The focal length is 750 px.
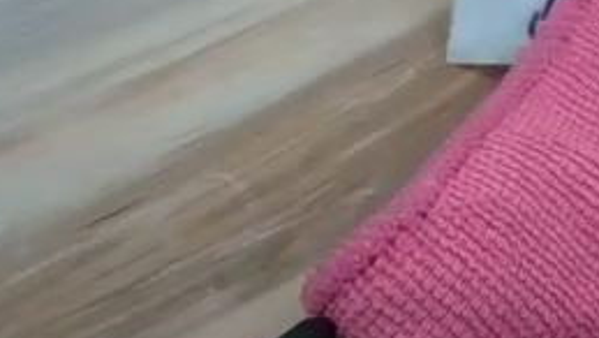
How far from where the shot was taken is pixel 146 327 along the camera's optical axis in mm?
114

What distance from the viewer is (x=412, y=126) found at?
0.137m

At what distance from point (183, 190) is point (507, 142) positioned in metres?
0.055

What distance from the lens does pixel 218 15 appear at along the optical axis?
156 millimetres

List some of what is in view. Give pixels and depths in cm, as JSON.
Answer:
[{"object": "white tag", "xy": [496, 12], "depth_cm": 15.3}]

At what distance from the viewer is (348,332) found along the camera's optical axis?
109 millimetres

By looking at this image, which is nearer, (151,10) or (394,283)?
(394,283)

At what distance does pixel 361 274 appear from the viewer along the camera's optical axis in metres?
0.111

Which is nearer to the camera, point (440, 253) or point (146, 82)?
point (440, 253)

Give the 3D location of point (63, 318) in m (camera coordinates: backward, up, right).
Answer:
(-0.116, -0.023, -0.035)

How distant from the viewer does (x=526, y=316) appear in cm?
10.6

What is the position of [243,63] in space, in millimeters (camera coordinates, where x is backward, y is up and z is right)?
(-148, 20, -10)

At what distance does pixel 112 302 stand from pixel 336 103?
0.054 m

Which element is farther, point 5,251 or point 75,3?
point 75,3

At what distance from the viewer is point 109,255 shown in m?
0.122

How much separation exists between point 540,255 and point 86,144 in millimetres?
79

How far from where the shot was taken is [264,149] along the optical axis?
0.135 meters

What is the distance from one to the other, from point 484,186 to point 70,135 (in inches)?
2.85
